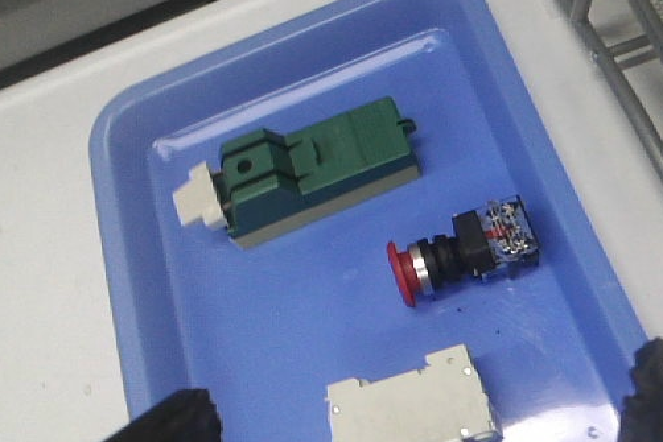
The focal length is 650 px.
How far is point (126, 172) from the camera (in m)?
0.41
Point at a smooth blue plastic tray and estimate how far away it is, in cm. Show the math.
Pixel: (278, 319)
Opposite edges: (126, 385), (586, 218)
Apparent span = √((586 − 126)² + (385 − 218)²) = 489 px
Actual span ≈ 25.9 cm
Distance = focal length × actual span / apparent span = 650 × 25.9 / 489 = 34.4 cm
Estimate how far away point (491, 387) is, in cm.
33.6
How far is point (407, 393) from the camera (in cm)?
30.8
